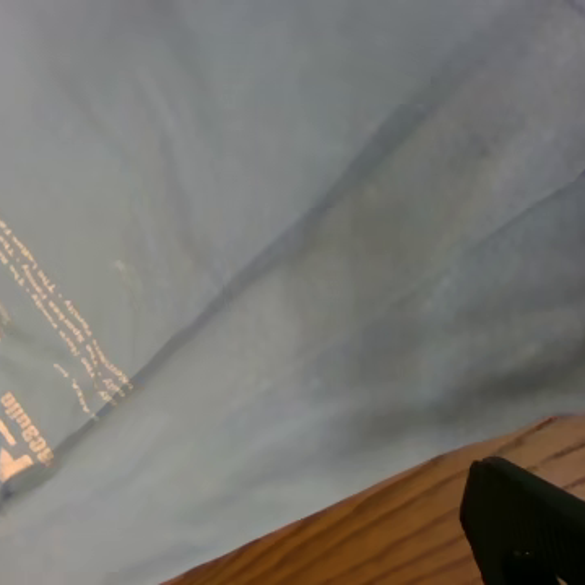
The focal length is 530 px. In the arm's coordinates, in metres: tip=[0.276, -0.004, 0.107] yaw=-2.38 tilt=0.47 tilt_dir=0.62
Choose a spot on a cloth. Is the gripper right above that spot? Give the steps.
Cloth: at (187, 252)
Going straight down, the gripper lands at: (362, 285)
Gap right in the image ≈ -0.074 m
Gap up in the image ≈ 0.002 m
Image right, in the arm's axes = (cos(yaw), sin(yaw)) = (cos(-2.38), sin(-2.38)) = (-0.724, -0.690)
Image up, in the arm's axes = (-sin(yaw), cos(yaw)) = (0.690, -0.724)
Move = gap right × image right + gap up × image up = -0.074 × (-0.724, -0.690) + 0.002 × (0.690, -0.724) = (0.055, 0.050) m
New position = tip + move = (0.276, -0.004) + (0.055, 0.050) = (0.331, 0.046) m
Length of the move = √(0.055² + 0.050²) = 0.074 m
Lined up (within 0.02 m)? 0.074 ≥ 0.02, so no
